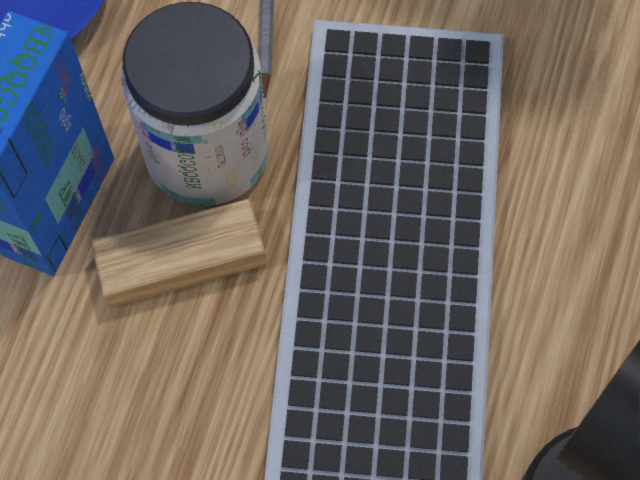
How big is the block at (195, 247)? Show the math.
True size ≈ 10.3 cm
Edges: (99, 274), (258, 231)
Apparent size = √((258 - 99)² + (274 - 231)²) = 165 px
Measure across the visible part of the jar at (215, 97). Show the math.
True size ≈ 7.9 cm
Edges: (133, 122), (261, 84)
Apparent size = √((261 - 133)² + (122 - 84)²) = 134 px
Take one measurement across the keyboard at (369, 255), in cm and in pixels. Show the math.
True size ≈ 13.0 cm
Edges: (289, 249), (492, 265)
Apparent size = √((492 - 289)² + (265 - 249)²) = 204 px
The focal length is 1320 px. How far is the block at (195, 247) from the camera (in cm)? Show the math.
Depth = focal length × true size / apparent size = 1320 × 10.3 / 165 = 82.4 cm
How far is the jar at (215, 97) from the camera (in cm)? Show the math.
Depth = focal length × true size / apparent size = 1320 × 7.9 / 134 = 77.8 cm
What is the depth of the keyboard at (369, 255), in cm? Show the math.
Depth = focal length × true size / apparent size = 1320 × 13.0 / 204 = 84.1 cm
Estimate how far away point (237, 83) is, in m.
0.756
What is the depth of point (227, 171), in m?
0.822
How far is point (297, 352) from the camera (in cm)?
81.4
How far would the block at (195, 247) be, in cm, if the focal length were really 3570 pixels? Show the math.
Depth = focal length × true size / apparent size = 3570 × 10.3 / 165 = 222.9 cm
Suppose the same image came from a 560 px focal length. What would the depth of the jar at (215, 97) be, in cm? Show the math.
Depth = focal length × true size / apparent size = 560 × 7.9 / 134 = 33.0 cm
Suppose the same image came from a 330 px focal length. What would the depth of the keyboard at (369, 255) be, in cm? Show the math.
Depth = focal length × true size / apparent size = 330 × 13.0 / 204 = 21.0 cm
